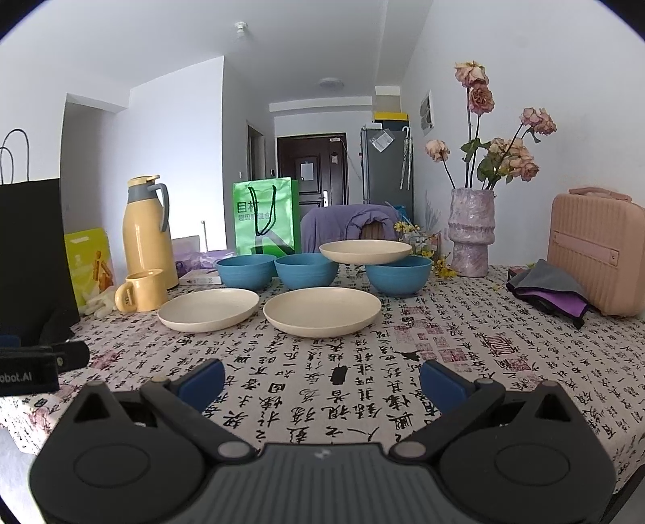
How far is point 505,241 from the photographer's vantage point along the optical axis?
1.122m

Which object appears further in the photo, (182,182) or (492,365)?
(182,182)

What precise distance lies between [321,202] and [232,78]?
2617 mm

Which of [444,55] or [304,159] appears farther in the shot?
[304,159]

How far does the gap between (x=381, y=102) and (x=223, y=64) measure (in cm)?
206.5

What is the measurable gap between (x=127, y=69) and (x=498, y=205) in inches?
143.47

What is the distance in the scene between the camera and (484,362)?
334mm

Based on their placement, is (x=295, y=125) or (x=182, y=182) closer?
(x=182, y=182)

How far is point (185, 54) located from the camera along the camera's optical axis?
6.926 ft

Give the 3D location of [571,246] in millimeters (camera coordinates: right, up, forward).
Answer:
(565, 103, 504)

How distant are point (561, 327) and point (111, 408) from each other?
581 mm

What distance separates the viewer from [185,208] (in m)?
2.850

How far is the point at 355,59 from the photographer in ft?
8.694

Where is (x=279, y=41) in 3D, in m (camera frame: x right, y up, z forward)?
(-0.433, 2.493, 2.193)

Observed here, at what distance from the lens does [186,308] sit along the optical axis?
0.556 metres

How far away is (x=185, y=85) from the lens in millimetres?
2442

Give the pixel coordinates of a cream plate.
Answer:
(365, 252)

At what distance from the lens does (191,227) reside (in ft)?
9.528
